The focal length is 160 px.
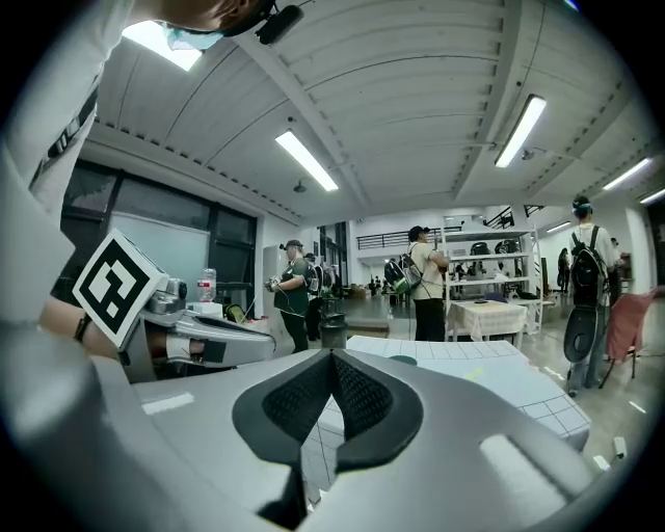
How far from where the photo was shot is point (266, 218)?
122.95 inches

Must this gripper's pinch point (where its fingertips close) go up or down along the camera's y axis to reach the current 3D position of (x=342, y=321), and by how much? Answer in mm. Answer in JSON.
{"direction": "down", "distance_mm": 110}

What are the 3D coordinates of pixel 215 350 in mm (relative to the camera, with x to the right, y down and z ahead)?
(-97, 69, 106)

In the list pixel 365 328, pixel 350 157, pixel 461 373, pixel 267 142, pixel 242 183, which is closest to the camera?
pixel 461 373

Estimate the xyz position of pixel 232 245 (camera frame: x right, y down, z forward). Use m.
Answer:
(-1.906, -0.441, 2.724)

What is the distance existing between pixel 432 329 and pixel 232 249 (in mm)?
3411

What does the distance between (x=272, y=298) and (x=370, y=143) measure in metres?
2.958

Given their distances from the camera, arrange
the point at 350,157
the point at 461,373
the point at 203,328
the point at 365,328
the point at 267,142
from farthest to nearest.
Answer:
1. the point at 365,328
2. the point at 350,157
3. the point at 267,142
4. the point at 461,373
5. the point at 203,328

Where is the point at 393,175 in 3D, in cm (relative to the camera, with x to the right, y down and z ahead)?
(105.7, -160.3, 236.4)

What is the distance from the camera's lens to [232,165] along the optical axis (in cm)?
189.7

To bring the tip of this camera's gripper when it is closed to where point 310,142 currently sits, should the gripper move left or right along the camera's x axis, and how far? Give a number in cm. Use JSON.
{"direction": "left", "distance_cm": 26.5}

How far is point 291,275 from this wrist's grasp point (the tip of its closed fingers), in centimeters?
163.9

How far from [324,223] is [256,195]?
5.611 ft

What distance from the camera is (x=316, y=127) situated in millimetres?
1310

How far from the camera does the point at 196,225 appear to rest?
216.6cm

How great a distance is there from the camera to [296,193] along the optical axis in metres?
2.913

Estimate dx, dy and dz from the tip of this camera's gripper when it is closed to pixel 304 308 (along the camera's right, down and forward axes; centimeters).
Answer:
(-29.2, 39.3, 162.8)

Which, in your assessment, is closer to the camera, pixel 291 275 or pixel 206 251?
pixel 291 275

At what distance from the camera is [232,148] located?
1.568 metres

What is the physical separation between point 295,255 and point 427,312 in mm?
1618

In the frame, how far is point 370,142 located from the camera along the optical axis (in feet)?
5.595

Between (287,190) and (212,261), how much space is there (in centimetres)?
188.7

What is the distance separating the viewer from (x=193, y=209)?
2.087 metres

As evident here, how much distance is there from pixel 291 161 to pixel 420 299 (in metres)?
2.487

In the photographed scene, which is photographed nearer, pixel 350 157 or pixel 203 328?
pixel 203 328

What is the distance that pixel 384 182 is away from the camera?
8.492ft
